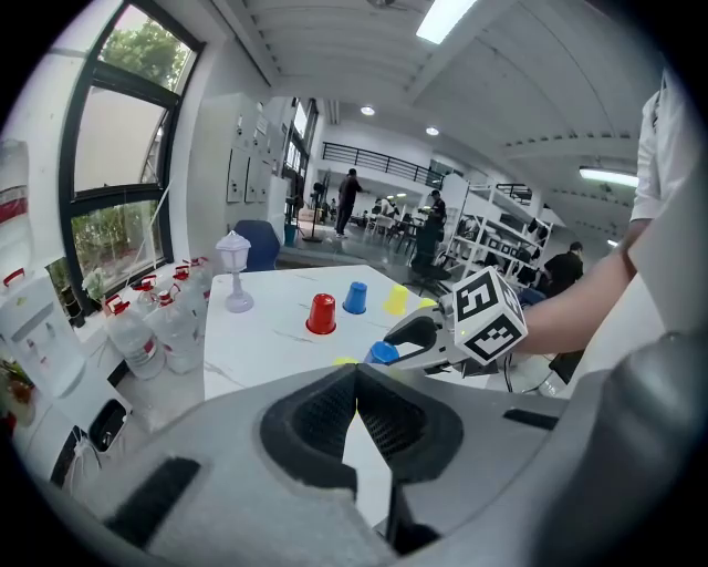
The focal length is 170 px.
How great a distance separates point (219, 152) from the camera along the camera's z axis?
0.86 m

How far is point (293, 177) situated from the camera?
308.8 cm

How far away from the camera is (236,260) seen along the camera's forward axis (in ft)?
1.05

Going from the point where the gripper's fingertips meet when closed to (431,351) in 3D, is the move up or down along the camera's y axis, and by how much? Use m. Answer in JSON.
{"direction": "down", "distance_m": 0.038}

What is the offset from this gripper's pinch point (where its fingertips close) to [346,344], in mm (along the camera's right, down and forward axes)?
(-24, 86, 248)

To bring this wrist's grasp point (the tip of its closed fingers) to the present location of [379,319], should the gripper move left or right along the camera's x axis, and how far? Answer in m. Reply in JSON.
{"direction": "right", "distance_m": 0.067}

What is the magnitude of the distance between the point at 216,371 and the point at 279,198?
241.0cm

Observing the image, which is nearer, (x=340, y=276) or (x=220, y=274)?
(x=340, y=276)

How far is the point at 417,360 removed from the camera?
0.677 ft

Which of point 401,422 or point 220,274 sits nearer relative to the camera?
point 401,422

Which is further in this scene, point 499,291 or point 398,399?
point 499,291

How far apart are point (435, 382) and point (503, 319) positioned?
0.12 meters

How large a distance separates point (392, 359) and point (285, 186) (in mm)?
2680

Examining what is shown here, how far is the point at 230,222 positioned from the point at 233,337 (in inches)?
53.03

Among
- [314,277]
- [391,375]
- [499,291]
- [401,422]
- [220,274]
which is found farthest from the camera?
[220,274]

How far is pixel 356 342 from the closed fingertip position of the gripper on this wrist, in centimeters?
27.5

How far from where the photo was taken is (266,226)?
130.1 cm

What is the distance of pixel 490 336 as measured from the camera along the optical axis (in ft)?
0.46

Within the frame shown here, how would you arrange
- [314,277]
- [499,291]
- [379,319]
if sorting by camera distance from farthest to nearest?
[314,277]
[379,319]
[499,291]

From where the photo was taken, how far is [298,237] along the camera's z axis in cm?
331.5

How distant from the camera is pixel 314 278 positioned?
2.056ft

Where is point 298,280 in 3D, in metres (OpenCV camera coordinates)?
(-0.202, -0.006, 0.585)

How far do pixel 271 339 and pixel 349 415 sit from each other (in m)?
0.29

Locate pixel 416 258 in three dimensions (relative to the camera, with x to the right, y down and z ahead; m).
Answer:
(0.953, -0.367, 2.453)

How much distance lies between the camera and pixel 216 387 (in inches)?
7.70

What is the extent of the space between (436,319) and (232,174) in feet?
5.33

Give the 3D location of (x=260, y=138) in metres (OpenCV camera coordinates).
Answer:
(-0.913, -1.403, 1.201)
